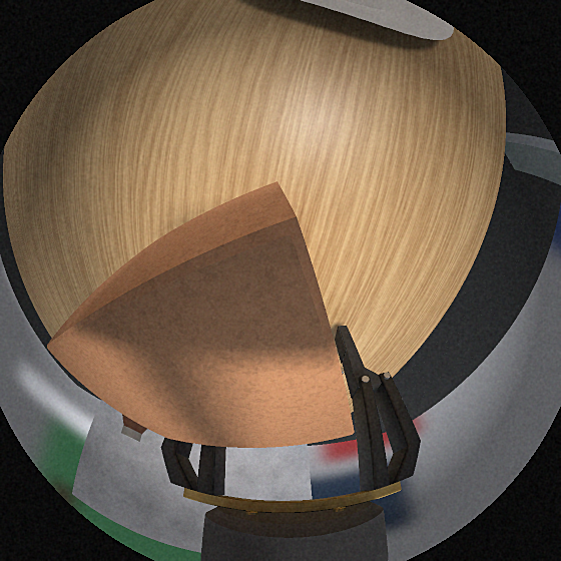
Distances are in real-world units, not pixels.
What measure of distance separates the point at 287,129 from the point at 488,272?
1.891 meters

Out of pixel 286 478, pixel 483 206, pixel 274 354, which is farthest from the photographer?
pixel 286 478

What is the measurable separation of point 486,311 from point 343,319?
7.708 ft

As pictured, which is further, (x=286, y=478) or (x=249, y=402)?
(x=286, y=478)

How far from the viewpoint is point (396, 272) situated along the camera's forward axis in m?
0.124

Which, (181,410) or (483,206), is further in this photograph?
(483,206)

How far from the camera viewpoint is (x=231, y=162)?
8.6cm

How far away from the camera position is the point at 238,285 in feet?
0.046

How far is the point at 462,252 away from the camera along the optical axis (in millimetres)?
115

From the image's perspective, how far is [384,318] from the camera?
14.7 centimetres

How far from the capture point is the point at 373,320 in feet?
0.484

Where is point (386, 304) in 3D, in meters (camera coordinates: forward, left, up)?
(0.139, -0.086, -0.019)

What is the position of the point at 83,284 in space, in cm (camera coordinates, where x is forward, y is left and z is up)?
(12.0, 20.0, -0.4)

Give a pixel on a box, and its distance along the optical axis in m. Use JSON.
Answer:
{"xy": [215, 334], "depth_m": 0.017}

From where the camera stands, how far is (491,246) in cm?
77.7

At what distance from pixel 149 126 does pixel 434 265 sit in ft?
0.737

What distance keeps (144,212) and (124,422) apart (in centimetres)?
27.5

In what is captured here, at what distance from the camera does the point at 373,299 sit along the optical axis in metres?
0.135
